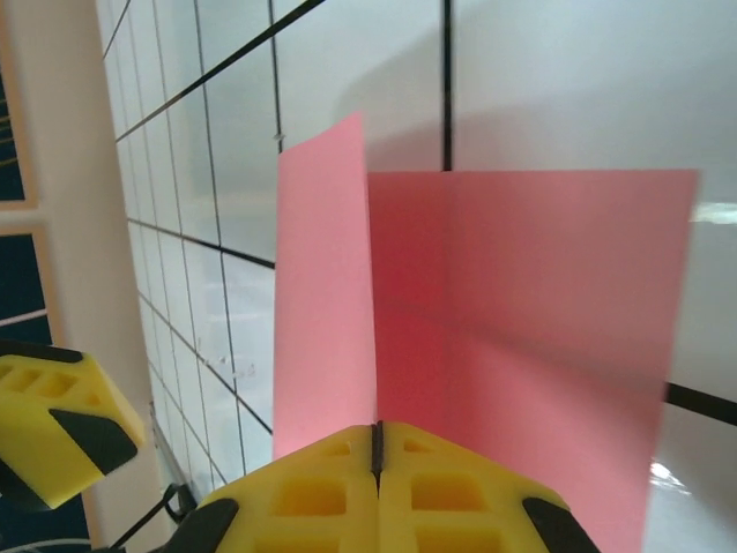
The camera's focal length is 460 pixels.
- What is the depth value of the spot at pixel (615, 524)? Tell me briefly.
- About 9.3 centimetres.
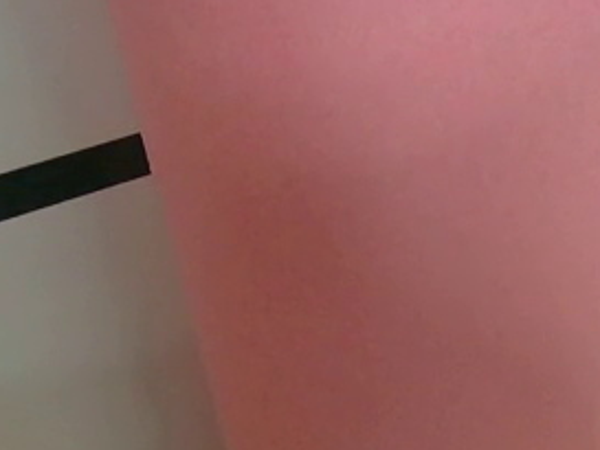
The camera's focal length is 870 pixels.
- What is the depth value of the spot at pixel (225, 80)? Tell me briefly.
- About 8.3 centimetres.
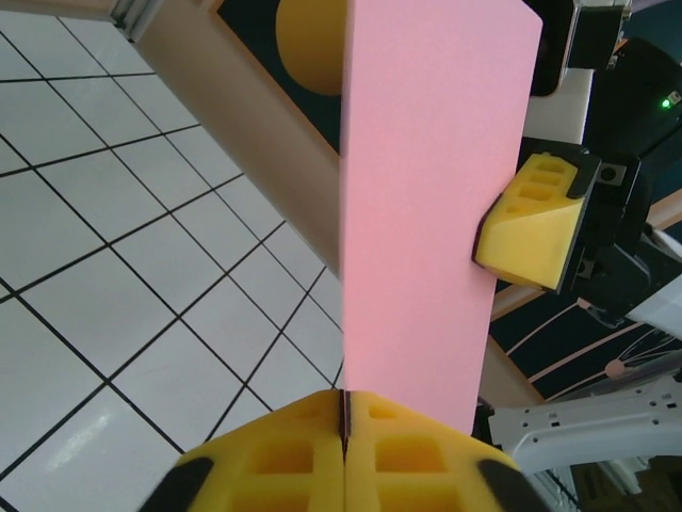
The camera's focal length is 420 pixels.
- What is the depth value of the spot at pixel (93, 47)? Tell me briefly.
- About 57.1 centimetres.
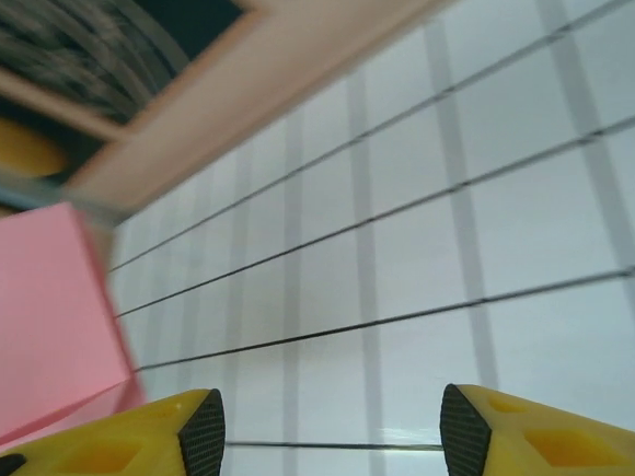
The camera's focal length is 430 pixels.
- What is the depth value of the spot at pixel (186, 407)? Tell me briefly.
- About 7.8 centimetres.
